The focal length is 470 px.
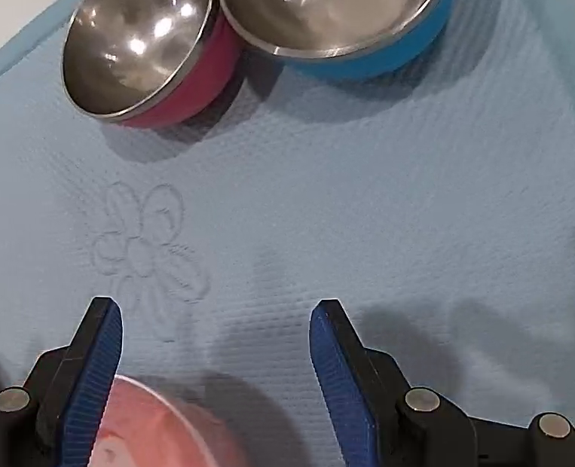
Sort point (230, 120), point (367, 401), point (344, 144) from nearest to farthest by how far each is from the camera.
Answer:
point (367, 401) < point (344, 144) < point (230, 120)

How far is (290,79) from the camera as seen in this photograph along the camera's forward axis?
0.857ft

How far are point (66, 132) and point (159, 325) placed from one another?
0.180 metres

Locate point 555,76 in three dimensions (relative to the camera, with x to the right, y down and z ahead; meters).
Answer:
(0.140, -0.074, 0.199)

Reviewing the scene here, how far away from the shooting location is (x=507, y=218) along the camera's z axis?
0.682 feet

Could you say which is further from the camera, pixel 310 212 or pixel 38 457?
pixel 310 212

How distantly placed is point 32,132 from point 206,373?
266mm

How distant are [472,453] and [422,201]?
170mm

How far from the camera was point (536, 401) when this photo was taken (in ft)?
0.631

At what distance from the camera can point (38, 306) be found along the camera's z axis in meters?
0.335

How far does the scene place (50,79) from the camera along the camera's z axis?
35.6 cm

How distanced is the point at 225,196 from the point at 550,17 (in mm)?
215

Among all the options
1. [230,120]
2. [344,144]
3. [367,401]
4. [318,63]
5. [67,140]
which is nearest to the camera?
[367,401]

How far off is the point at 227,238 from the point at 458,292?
0.135 metres

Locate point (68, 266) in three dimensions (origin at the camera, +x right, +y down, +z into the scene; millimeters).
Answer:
(-165, 27, 324)

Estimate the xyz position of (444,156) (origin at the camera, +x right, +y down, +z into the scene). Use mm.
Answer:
(80, -37, 223)

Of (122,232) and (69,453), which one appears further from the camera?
(122,232)

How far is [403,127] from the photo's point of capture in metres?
0.233

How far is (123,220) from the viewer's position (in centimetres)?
30.5

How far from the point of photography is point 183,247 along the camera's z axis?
11.15 inches

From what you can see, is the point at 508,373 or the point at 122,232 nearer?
the point at 508,373

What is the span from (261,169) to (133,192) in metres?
0.098

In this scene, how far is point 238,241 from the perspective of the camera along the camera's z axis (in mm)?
268
